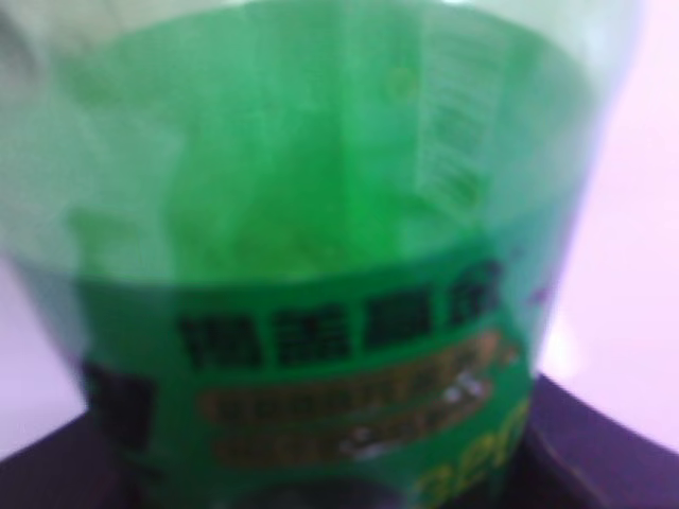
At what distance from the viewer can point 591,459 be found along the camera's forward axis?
6.3 cm

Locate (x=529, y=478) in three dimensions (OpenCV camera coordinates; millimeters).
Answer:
(22, 29, 62)

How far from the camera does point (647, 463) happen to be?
2.43 inches

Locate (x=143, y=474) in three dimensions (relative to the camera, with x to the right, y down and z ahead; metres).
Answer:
(-0.024, 0.029, 0.063)

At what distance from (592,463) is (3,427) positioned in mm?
149

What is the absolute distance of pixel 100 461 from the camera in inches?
2.56

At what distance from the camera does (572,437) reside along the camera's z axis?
2.72 inches

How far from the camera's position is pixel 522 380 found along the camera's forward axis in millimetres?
84

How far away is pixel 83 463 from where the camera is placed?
0.212ft

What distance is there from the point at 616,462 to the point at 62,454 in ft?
0.225

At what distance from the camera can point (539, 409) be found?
0.249ft

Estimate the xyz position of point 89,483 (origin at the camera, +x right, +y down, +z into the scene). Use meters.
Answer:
(-0.029, 0.028, 0.060)

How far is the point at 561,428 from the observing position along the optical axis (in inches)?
2.80

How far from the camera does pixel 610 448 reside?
0.066 metres
